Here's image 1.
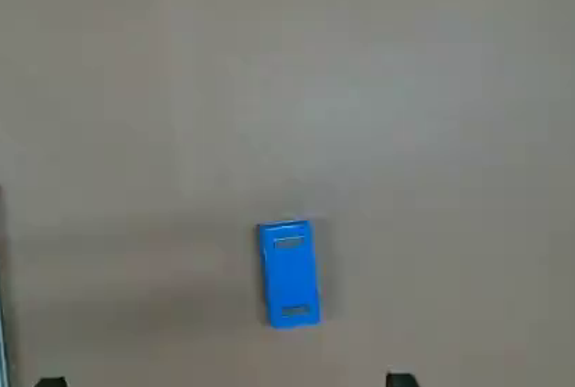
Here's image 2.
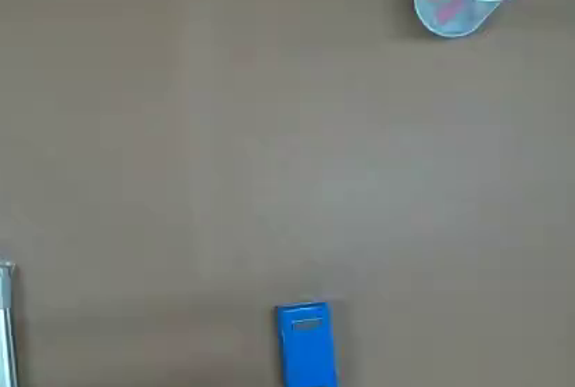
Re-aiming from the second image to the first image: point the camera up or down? down
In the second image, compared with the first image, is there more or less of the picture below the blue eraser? less
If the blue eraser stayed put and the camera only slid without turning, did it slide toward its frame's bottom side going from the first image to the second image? no
